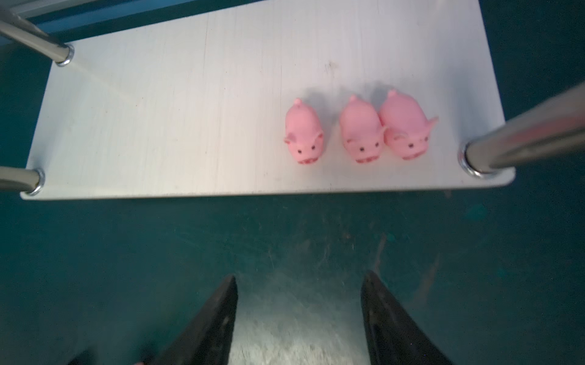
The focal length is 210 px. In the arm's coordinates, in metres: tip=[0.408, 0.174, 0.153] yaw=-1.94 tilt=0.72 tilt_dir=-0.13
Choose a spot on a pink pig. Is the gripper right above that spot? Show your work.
Pink pig: at (403, 117)
Spot straight below the gripper: (316, 249)
Gap right in the picture ≈ 0.074 m
Gap up in the picture ≈ 0.099 m
Picture right, in the arm's axes = (cos(yaw), sin(yaw)) = (cos(-1.94), sin(-1.94)) = (-0.361, -0.933)
Picture up, in the arm's axes = (-sin(yaw), cos(yaw)) = (0.933, -0.361)
Move = gap right · picture right + gap up · picture up = 0.074 · (-0.361, -0.933) + 0.099 · (0.933, -0.361) = (0.066, -0.105) m
Target = tip + move = (0.408, 0.174) + (0.066, -0.105) = (0.474, 0.069) m
Length of the move = √(0.066² + (-0.105)²) = 0.124 m
Lined up (within 0.02 m)? 0.124 ≥ 0.02, so no
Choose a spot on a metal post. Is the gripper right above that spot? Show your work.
Metal post: at (512, 145)
Spot straight below the gripper: (316, 249)
Gap right in the picture ≈ 0.126 m
Gap up in the picture ≈ 0.068 m
Picture right, in the arm's axes = (cos(yaw), sin(yaw)) = (cos(-1.94), sin(-1.94)) = (-0.361, -0.933)
Picture up, in the arm's axes = (-sin(yaw), cos(yaw)) = (0.933, -0.361)
Move = gap right · picture right + gap up · picture up = 0.126 · (-0.361, -0.933) + 0.068 · (0.933, -0.361) = (0.018, -0.142) m
Target = tip + move = (0.408, 0.174) + (0.018, -0.142) = (0.426, 0.032) m
Length of the move = √(0.018² + (-0.142)²) = 0.143 m
Lined up (within 0.02 m)? 0.143 ≥ 0.02, so no
